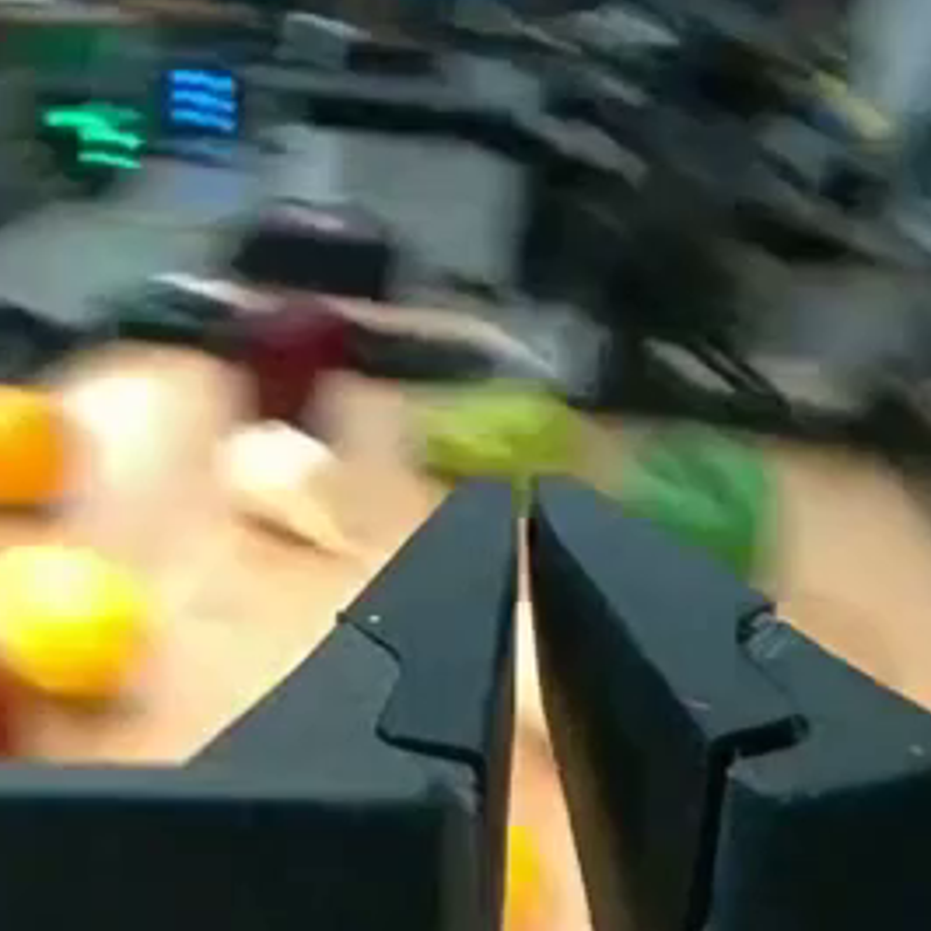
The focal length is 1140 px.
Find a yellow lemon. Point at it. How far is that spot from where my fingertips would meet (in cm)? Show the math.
Where the fingertips would meet: pixel (513, 546), depth: about 11.0 cm
Yellow lemon: pixel (61, 596), depth: about 41.3 cm
Forward = object depth - fingertip depth = 41.3 - 11.0 = 30.3 cm
Right of the fingertips: about -13.7 cm
Down from the fingertips: about 7.2 cm
Total distance = sqrt(forward^2 + right^2 + down^2) = sqrt(30.3^2 + (-13.7)^2 + 7.2^2) = 34.0 cm
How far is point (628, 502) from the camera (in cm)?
49.8
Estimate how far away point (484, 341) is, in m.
0.862
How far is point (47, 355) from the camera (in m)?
0.746
